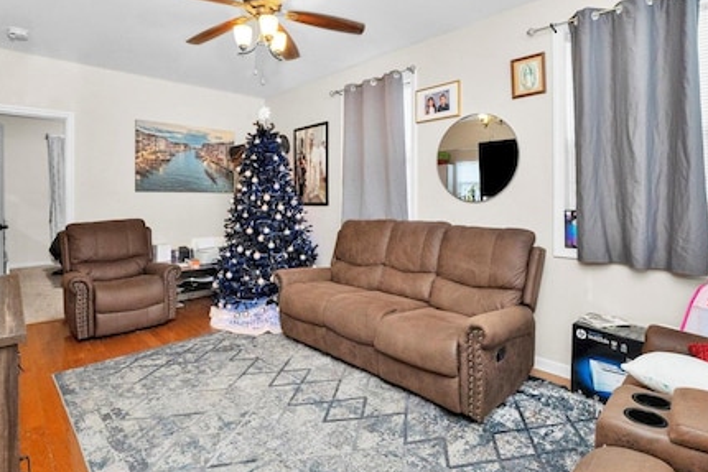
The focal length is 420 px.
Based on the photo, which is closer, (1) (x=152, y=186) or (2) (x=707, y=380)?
(2) (x=707, y=380)

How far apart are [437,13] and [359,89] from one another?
122 centimetres

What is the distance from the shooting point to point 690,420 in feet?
3.95

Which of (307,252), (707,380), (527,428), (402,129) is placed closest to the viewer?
(707,380)

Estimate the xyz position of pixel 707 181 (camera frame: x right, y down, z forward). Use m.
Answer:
(1.98, -0.31, 2.34)

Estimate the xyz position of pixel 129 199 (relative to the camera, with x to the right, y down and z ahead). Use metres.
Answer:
(-2.55, -0.42, 4.78)

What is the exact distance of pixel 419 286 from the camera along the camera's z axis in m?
3.26

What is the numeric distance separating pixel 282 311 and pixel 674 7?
3355 mm

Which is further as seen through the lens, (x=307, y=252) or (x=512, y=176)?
(x=307, y=252)

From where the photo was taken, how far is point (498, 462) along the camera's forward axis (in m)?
1.97

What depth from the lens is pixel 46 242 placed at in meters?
7.01

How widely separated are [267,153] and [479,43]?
2.32 m

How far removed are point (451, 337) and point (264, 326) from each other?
212 cm

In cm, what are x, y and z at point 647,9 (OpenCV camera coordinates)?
(169, -131, 234)

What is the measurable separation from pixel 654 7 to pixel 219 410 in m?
3.39

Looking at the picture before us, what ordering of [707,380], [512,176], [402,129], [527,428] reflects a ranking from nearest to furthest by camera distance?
[707,380]
[527,428]
[512,176]
[402,129]

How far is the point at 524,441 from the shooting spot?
214 cm

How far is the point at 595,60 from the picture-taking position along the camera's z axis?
8.43 feet

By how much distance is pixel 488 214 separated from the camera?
329cm

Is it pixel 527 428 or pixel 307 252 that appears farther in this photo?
pixel 307 252

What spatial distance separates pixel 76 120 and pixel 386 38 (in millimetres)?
3272

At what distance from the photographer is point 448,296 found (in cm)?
304

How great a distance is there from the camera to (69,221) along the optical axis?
4399mm
